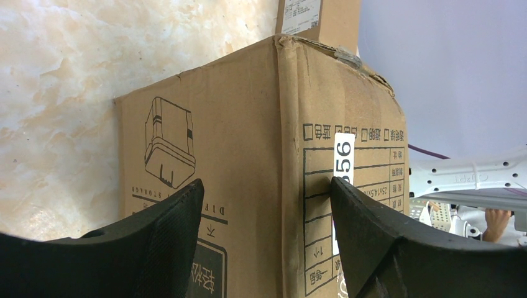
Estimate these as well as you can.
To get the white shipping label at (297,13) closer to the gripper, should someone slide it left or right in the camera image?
left

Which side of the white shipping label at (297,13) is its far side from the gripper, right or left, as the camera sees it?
right

